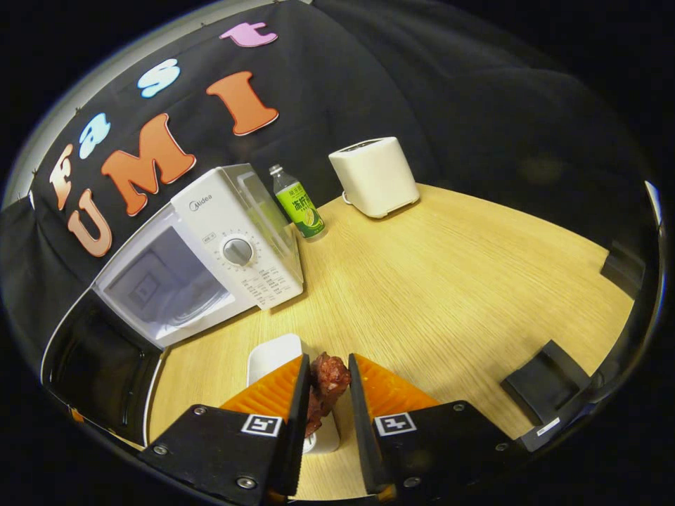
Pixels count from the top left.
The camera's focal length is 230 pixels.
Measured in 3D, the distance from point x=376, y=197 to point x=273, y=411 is 15.8 inches.
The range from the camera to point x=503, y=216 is 11.2 inches.
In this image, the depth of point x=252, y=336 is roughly 12.4 inches.
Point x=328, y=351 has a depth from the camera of 9.3 inches.
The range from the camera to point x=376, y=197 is 16.0 inches.
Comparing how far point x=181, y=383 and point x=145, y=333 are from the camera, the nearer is point x=181, y=383.
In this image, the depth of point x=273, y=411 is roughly 2.9 inches.
